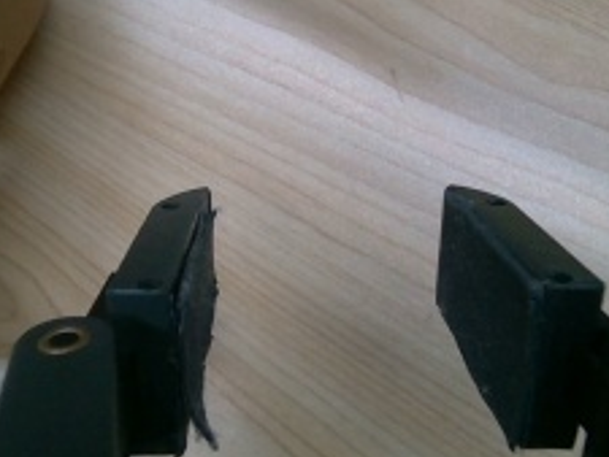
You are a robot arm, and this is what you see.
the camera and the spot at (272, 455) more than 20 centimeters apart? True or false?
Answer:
false
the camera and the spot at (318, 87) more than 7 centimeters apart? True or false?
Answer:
true
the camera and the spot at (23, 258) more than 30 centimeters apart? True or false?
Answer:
false
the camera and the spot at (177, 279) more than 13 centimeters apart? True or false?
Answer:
false
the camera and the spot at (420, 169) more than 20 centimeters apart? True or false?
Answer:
false
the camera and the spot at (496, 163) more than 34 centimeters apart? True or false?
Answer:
false
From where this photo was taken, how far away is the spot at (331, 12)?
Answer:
16.3 centimeters
